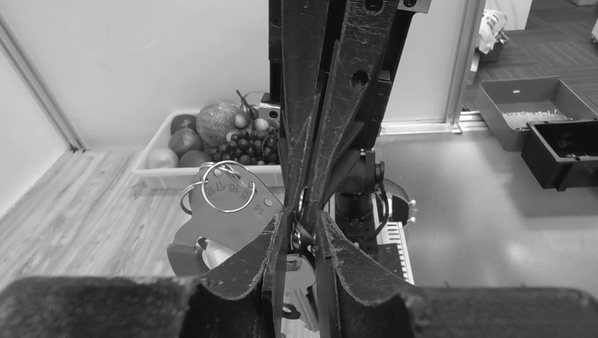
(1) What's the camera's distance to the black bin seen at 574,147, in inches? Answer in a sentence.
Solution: Relative to the camera, the black bin seen at 574,147 sits at a depth of 26.5 in.
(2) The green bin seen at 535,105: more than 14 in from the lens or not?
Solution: Yep
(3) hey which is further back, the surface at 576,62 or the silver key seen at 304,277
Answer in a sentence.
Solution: Between the surface at 576,62 and the silver key seen at 304,277, the object deeper in the scene is the surface at 576,62.
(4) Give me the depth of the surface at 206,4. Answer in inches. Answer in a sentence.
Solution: The surface at 206,4 lies at roughly 28.2 in from the camera.
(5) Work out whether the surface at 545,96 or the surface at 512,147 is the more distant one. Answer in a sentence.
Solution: Of the surface at 545,96 and the surface at 512,147, the one farther from the camera is the surface at 545,96.
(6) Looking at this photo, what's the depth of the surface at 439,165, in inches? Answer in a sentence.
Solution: The distance from the camera to the surface at 439,165 comes out to 27.9 in.
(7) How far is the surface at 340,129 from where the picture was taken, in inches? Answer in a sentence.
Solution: Seen from the camera, the surface at 340,129 lies at a depth of 6.2 in.
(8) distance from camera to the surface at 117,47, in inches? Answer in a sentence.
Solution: The distance from the camera to the surface at 117,47 comes out to 31.0 in.
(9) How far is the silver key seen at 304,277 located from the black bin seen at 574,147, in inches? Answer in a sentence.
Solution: The real-world distance between the silver key seen at 304,277 and the black bin seen at 574,147 is approximately 30.3 in.
